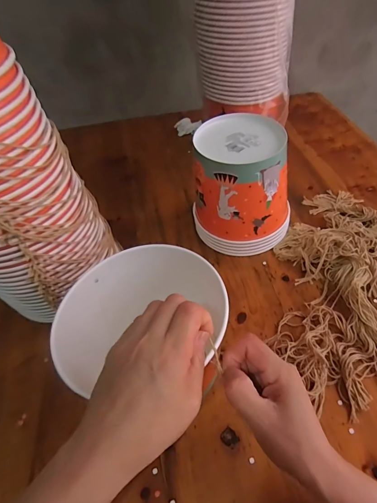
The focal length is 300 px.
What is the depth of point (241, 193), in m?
0.41
